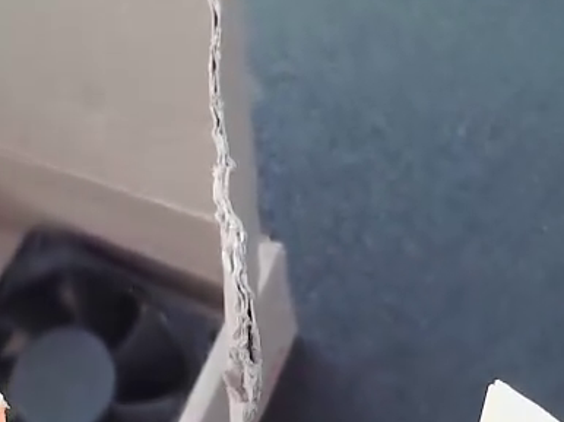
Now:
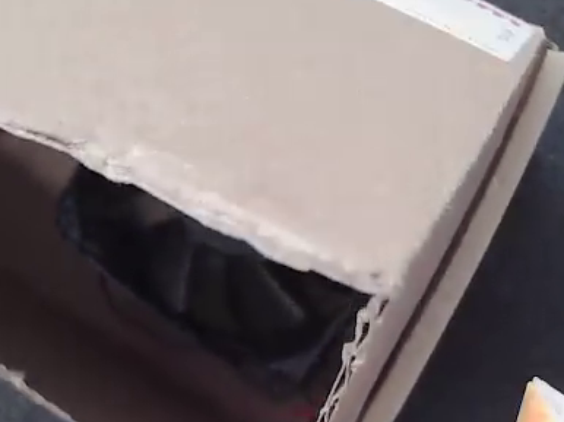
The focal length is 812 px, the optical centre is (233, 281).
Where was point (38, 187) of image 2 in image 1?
out of view
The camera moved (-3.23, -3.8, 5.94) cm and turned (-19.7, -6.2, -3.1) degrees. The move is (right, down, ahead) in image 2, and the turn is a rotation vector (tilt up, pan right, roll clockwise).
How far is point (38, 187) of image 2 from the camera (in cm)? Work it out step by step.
Match in image 1: out of view, so can't triangulate
Depth ≈ 27.4 cm
